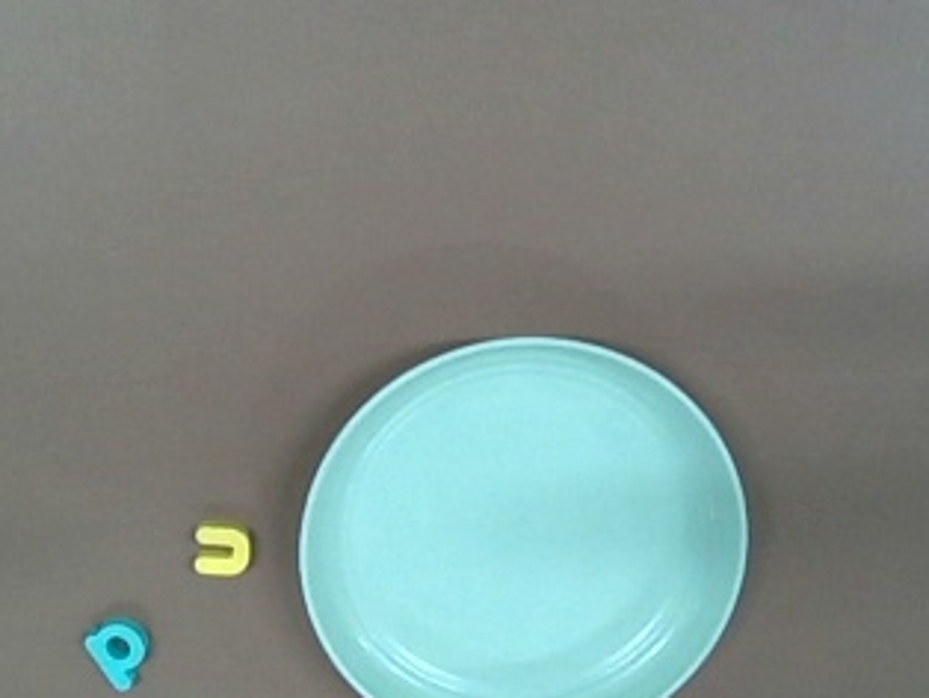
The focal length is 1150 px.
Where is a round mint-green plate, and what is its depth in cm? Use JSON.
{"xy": [525, 545], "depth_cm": 52.7}
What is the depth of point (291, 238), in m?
0.483
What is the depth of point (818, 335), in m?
0.509
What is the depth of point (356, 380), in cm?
50.3
